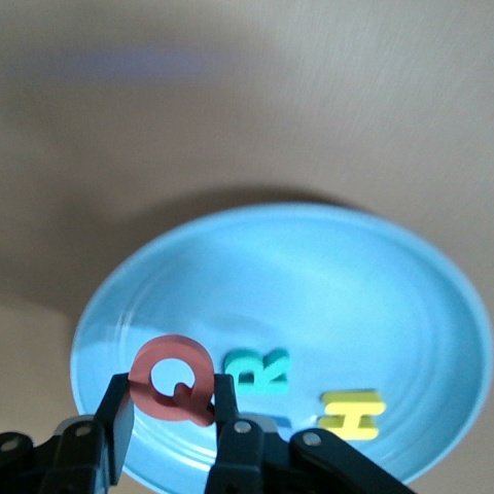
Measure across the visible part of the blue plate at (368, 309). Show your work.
Actual size ≈ 17.7 cm
Edge pixels: (100, 286), (491, 370)
Size in pixels = sqrt((491 - 100)^2 + (370 - 286)^2) = 400 px
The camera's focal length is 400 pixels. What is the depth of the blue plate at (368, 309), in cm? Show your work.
Depth = focal length * actual size / size in pixels = 400 * 17.7 / 400 = 17.7 cm
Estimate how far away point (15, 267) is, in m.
0.194
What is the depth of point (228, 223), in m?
0.160
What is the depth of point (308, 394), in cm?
21.8
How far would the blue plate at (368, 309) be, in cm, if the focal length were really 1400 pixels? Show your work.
Depth = focal length * actual size / size in pixels = 1400 * 17.7 / 400 = 62.0 cm
